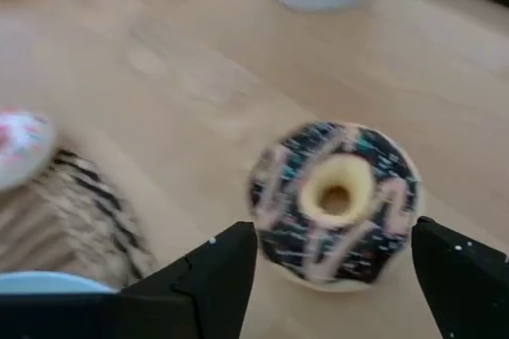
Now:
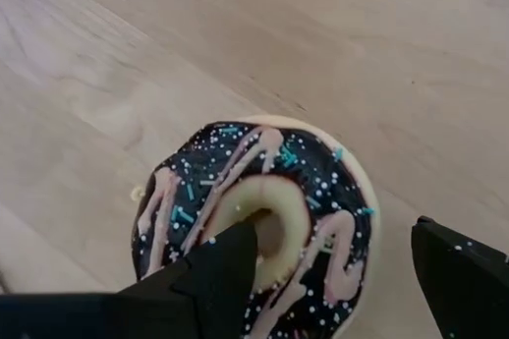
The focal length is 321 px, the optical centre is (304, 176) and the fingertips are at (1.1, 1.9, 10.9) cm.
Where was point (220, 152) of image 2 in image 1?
[318, 137]
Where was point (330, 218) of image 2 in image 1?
[390, 180]
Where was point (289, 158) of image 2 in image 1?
[362, 144]
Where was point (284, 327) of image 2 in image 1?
[356, 249]
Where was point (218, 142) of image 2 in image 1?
[316, 131]
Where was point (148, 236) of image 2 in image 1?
[265, 183]
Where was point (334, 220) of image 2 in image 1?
[393, 182]
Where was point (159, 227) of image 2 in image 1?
[275, 178]
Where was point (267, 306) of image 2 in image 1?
[345, 234]
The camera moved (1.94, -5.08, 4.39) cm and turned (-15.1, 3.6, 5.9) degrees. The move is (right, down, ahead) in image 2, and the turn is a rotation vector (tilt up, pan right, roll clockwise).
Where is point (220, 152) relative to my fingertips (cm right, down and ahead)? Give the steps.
Same point in image 1: (318, 137)
Lens distortion: small
Without the rotation = (318, 137) rotated by (15.1, -3.6, -5.9) degrees = (289, 46)
Shift in y = 46 - 152 = -106 px
Pixels from centre = 46 - 176 = -130 px
Depth = (focal length · move down - pixels from centre · move ahead) / shift = (321 · (-5.08) - (-130) · 4.39) / (-106) = (-1630.68 - (-570.7)) / (-106) = -1059.98 / (-106) = 10.0 cm
Right of the camera = (x - centre x) · depth / focal length = (220 - 304) · 10.0 / 321 = -2.6 cm
Down from the camera = (y - centre y) · depth / focal length = (152 - 176) · 10.0 / 321 = -0.7 cm
Offset = (right, down, depth) - fingertips = (-2.6, -0.7, 10.0) - (1.1, 1.9, 10.9) = (-3.7, -2.6, -0.9) cm
Between the fingers? no
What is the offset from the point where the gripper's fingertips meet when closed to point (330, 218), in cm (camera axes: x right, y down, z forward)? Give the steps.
Same point in image 1: (390, 180)
Lens distortion: small
Without the rotation = (390, 180) rotated by (15.1, -3.6, -5.9) degrees = (367, 86)
Shift in y = 86 - 218 = -132 px
Pixels from centre = 86 - 176 = -90 px
Depth = (focal length · move down - pixels from centre · move ahead) / shift = (321 · (-5.08) - (-90) · 4.39) / (-132) = (-1630.68 - (-395.1)) / (-132) = -1235.58 / (-132) = 9.4 cm
Right of the camera = (x - centre x) · depth / focal length = (330 - 304) · 9.4 / 321 = 0.8 cm
Down from the camera = (y - centre y) · depth / focal length = (218 - 176) · 9.4 / 321 = 1.2 cm
Offset = (right, down, depth) - fingertips = (0.8, 1.2, 9.4) - (1.1, 1.9, 10.9) = (-0.3, -0.7, -1.5) cm
Between the fingers? maybe
